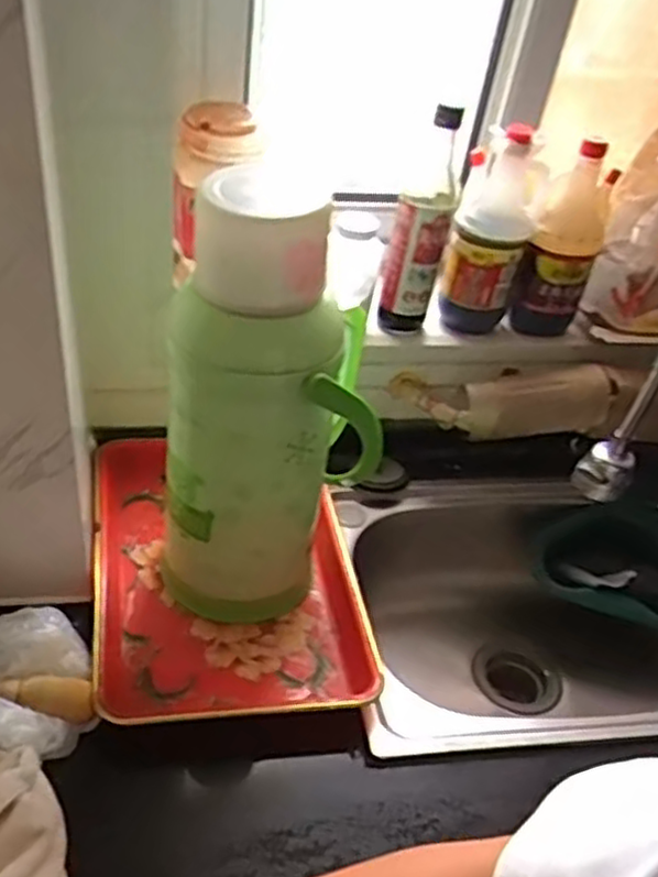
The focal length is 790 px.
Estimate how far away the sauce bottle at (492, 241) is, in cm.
91.6
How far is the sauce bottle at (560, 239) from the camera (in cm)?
92.9
